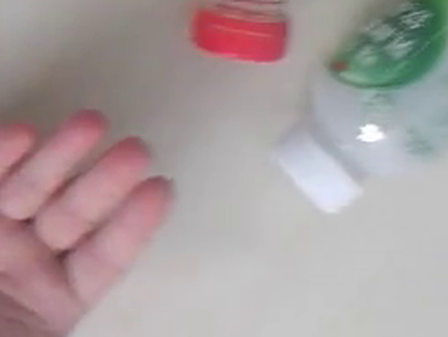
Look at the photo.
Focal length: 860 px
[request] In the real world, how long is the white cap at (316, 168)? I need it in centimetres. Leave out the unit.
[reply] 3.8
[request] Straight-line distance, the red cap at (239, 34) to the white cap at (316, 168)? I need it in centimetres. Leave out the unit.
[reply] 6.7
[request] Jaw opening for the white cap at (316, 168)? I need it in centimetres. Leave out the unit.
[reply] 2.1
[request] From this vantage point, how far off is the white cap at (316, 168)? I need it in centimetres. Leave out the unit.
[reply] 36.2
